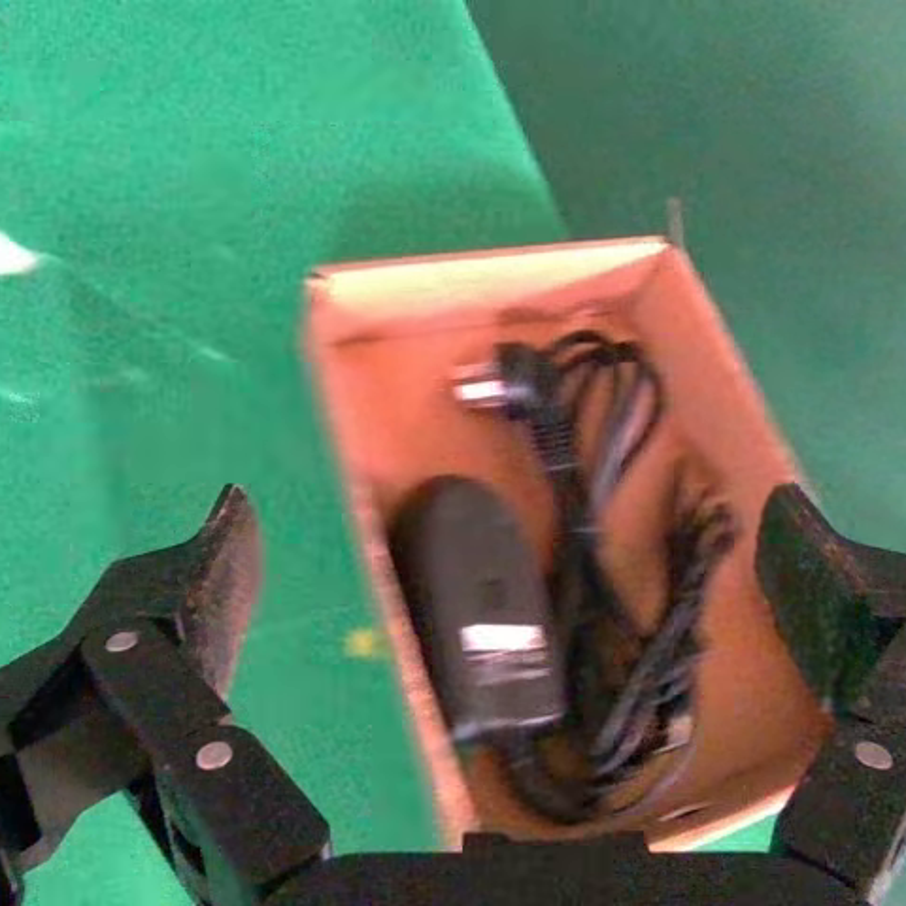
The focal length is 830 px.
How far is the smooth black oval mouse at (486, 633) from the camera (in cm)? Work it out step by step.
Actual size ~ 10.8 cm
Edges: (432, 477), (522, 734)
Size in the image = sqrt((522 - 432)**2 + (734 - 477)**2) = 272 px
Distance = focal length * actual size / size in the image = 830 * 10.8 / 272 = 33.0 cm
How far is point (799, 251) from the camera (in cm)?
154.1
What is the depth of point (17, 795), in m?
0.09
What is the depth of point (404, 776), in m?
0.30
